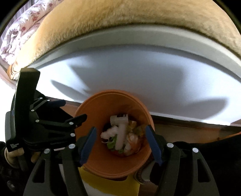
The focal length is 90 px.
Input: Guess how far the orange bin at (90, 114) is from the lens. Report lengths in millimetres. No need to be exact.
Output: about 308 mm
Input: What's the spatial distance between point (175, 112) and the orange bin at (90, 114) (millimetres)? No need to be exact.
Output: about 311 mm
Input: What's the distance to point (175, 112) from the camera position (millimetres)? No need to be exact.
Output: about 309 mm
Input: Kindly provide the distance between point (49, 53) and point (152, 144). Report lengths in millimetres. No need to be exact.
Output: about 211 mm
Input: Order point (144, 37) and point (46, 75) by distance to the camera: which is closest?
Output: point (144, 37)
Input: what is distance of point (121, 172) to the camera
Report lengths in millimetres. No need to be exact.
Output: about 188 mm
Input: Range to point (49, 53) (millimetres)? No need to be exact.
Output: about 110 mm
